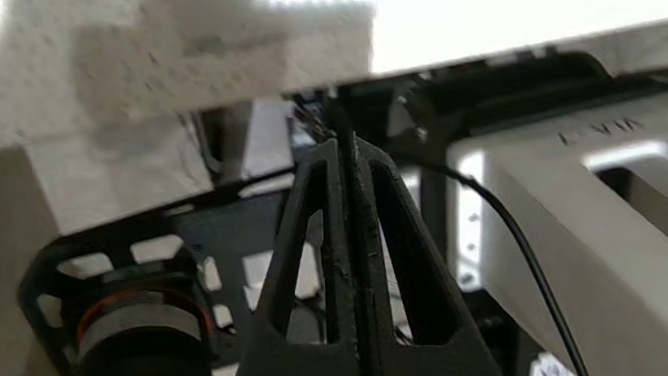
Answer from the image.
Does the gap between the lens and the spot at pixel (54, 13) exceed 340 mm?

no

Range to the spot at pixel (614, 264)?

The depth of the spot at pixel (614, 264) is 285 mm.

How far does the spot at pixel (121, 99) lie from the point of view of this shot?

The camera is separated from the spot at pixel (121, 99) by 198 mm.

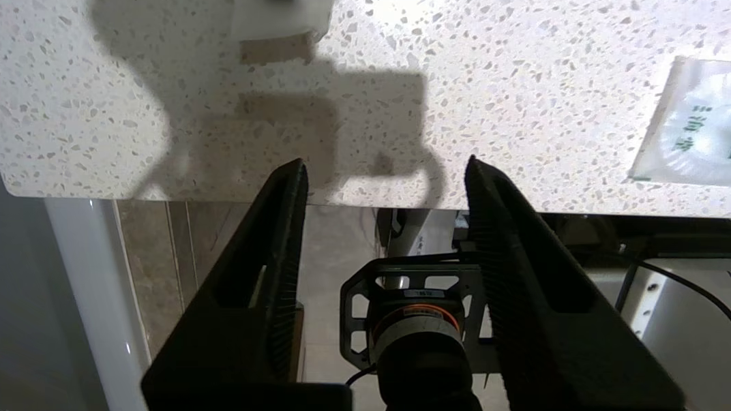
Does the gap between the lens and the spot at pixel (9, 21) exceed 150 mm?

yes

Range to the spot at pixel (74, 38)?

The depth of the spot at pixel (74, 38) is 204 mm.

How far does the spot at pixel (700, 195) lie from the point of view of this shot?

The camera is separated from the spot at pixel (700, 195) by 263 mm.

